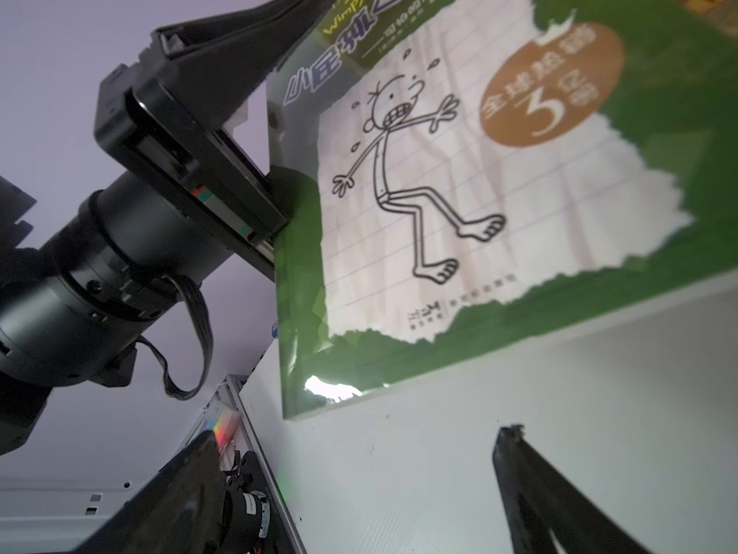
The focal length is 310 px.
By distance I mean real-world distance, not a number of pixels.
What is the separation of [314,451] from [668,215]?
0.46 m

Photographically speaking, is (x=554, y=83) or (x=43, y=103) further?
(x=43, y=103)

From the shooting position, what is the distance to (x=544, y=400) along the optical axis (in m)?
0.30

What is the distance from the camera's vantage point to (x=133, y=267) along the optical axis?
0.14 metres

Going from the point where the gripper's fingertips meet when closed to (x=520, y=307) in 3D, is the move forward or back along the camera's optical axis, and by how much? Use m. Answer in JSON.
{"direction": "back", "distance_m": 0.020}

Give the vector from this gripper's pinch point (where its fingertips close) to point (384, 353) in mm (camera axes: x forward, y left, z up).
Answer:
(1, -9, 27)

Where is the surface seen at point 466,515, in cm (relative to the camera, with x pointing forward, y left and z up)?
(29.1, -8.7, -20.2)

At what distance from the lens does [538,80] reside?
0.292ft

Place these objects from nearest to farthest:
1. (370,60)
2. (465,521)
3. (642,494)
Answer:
(370,60)
(642,494)
(465,521)

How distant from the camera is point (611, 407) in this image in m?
0.27

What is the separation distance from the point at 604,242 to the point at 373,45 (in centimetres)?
12.8

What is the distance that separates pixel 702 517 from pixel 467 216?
280mm

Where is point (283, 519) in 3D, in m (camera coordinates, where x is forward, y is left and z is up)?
(0.410, 0.114, -0.298)

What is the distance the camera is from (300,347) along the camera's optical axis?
0.399 ft

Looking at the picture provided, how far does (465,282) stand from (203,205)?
11.6 centimetres

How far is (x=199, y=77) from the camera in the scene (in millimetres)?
107

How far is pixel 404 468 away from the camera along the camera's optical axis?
0.34m

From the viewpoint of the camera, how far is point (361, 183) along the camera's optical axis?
0.12 meters

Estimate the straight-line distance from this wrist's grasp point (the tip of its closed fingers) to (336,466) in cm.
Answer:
35.3

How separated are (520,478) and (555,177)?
7.2 centimetres

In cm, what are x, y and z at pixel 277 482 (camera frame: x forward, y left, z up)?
(44.4, 13.2, -27.4)

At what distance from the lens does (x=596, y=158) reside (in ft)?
0.24

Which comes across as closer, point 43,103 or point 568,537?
point 568,537

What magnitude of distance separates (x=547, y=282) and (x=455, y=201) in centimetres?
3.4

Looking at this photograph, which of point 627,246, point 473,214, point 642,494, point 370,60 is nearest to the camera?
point 627,246

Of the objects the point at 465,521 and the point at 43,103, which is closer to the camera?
the point at 465,521

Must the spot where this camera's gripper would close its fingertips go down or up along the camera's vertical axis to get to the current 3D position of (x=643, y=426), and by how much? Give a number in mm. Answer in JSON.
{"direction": "down", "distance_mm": 59}
